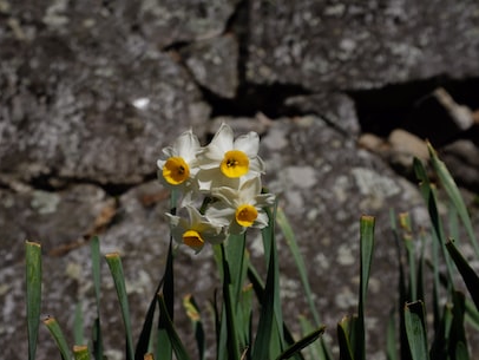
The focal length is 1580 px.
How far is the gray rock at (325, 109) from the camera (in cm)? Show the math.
Opposite edges: (286, 98), (359, 133)
Real size: about 8.0 cm
Apparent size = sqrt((359 - 286)^2 + (133 - 98)^2) = 81 px
Depth = focal length * real size / apparent size = 1580 * 8.0 / 81 = 156.0 cm
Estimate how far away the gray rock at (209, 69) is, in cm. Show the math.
Opposite edges: (229, 33), (229, 98)
Real size: about 6.6 cm
Apparent size = 98 - 33 = 65 px
Depth = focal length * real size / apparent size = 1580 * 6.6 / 65 = 160.4 cm
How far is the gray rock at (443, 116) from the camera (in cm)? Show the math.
Opposite edges: (416, 100), (462, 134)
Real size: about 5.6 cm
Apparent size = sqrt((462 - 416)^2 + (134 - 100)^2) = 57 px
Depth = focal length * real size / apparent size = 1580 * 5.6 / 57 = 155.2 cm
